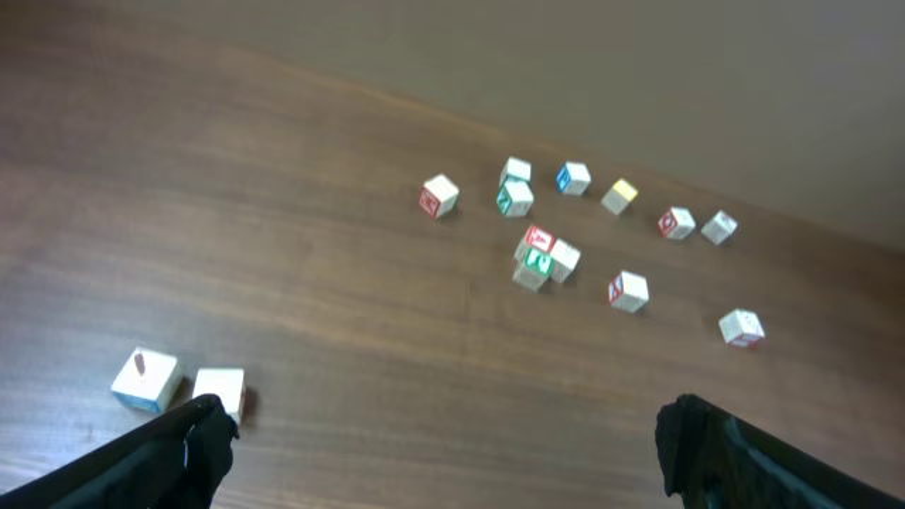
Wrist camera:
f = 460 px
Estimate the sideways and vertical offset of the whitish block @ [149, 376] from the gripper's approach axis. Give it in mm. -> Go 207mm to the left and 138mm down.
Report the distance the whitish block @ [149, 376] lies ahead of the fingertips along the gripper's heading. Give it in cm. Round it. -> 17cm or so.
